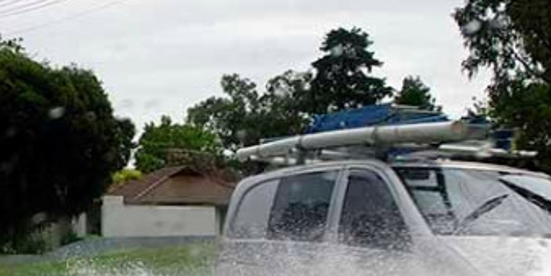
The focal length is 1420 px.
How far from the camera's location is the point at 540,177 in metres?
11.3

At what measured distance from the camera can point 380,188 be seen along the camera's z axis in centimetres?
1049

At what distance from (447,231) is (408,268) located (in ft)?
1.41

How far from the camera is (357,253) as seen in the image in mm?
10262

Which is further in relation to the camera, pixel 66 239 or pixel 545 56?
pixel 66 239

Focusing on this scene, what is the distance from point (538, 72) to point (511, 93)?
2.45m

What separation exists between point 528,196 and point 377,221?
4.05ft

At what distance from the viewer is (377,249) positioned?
33.2 feet

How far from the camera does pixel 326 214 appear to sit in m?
10.9

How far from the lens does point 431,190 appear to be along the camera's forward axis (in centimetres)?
1041

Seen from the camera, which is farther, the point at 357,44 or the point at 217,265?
the point at 357,44

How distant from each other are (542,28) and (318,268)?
16477 millimetres

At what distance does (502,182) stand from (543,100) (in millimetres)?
23069

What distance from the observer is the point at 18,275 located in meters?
39.7

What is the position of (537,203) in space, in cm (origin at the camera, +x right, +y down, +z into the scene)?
(197, 49, 1067)

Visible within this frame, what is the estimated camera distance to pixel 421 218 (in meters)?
9.97

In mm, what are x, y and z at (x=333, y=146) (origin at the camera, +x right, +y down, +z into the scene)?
(473, 67, 11600)

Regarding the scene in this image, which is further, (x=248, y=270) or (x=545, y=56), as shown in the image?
(x=545, y=56)

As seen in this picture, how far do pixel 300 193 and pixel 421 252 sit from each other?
2.00 meters

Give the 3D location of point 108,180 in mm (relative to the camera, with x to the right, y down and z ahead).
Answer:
(-3752, 952, 31817)

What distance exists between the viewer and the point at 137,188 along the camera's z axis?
7578 cm

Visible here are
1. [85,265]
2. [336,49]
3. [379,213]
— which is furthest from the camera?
[336,49]

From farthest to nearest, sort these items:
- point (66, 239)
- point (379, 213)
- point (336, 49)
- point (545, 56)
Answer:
point (336, 49) > point (66, 239) > point (545, 56) > point (379, 213)
